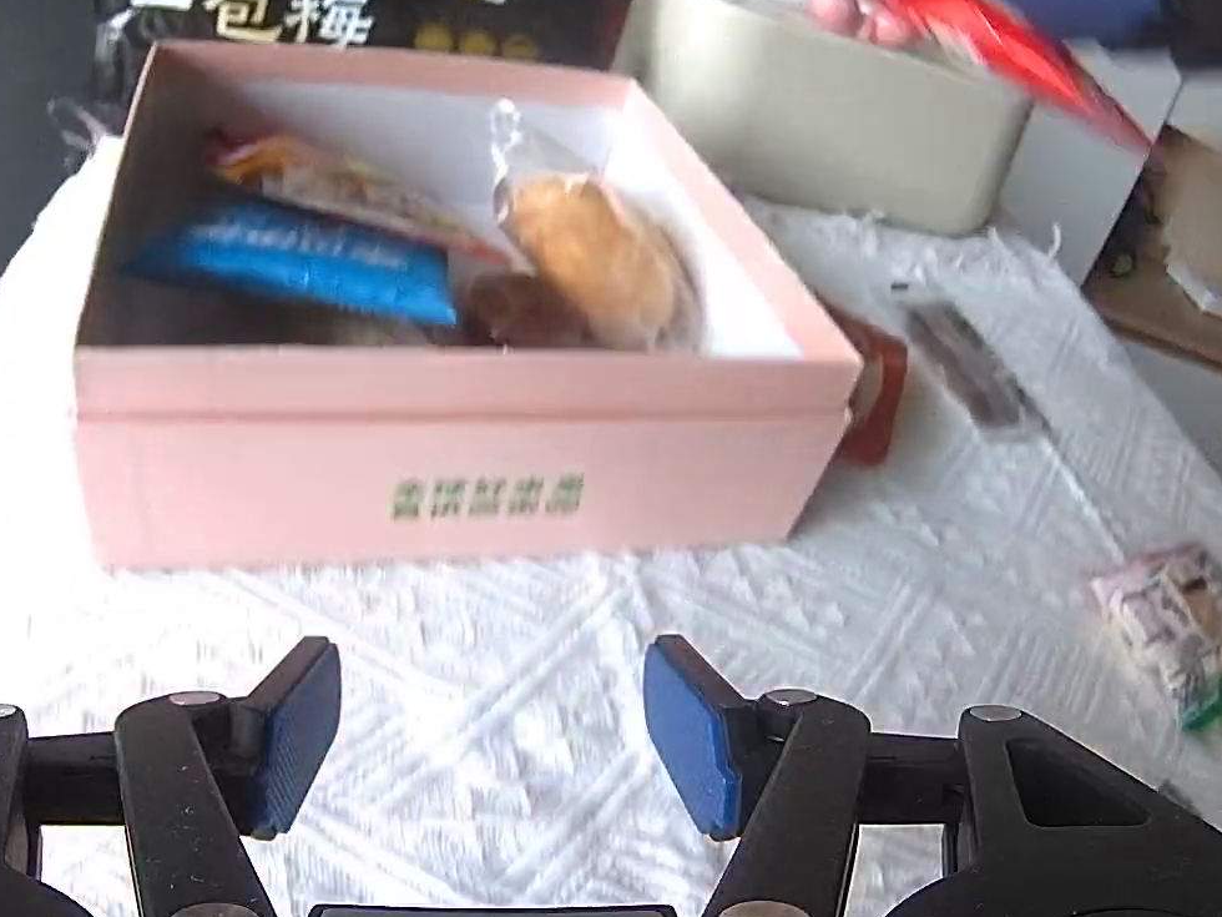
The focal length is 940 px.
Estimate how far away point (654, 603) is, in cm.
24.7
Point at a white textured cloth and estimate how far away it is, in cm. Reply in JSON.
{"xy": [486, 730], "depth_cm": 20.9}
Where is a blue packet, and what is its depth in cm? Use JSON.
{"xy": [299, 262], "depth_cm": 24.2}
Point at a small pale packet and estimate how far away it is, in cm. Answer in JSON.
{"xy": [1191, 624], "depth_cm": 25.1}
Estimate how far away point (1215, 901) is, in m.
0.051
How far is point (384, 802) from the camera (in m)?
0.190
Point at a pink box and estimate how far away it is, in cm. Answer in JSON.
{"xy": [449, 468], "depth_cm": 22.0}
